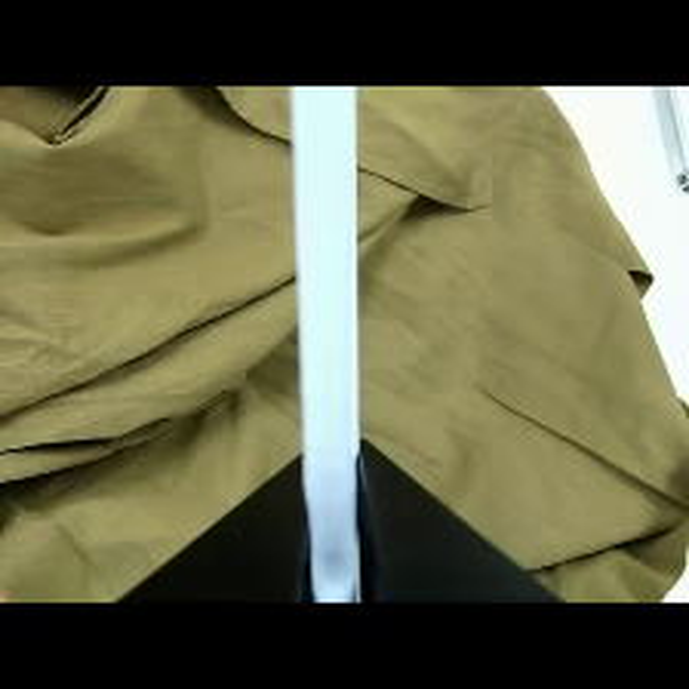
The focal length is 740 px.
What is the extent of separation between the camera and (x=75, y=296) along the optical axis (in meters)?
0.282

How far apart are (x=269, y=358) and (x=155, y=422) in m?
0.059

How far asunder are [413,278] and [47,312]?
6.45 inches

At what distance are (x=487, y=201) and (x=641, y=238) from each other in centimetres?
8.7

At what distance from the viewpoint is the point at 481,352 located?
347mm

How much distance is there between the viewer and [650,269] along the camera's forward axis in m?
0.361

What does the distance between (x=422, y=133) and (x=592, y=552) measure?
0.664 feet

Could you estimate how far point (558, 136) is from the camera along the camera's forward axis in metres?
0.373

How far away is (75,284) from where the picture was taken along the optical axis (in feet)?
0.939

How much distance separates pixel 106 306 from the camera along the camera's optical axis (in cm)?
28.3

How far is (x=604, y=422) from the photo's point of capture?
339 millimetres

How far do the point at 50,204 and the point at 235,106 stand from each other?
0.091 metres

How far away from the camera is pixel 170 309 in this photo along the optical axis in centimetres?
28.9

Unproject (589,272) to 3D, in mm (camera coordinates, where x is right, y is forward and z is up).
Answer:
(128, 355, 40)

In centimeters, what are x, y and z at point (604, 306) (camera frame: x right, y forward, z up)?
(13.4, 35.0, 2.4)

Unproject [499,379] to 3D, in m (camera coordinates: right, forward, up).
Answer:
(0.083, 0.345, -0.011)

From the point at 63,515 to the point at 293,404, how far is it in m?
0.105

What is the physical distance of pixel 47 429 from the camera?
10.46 inches
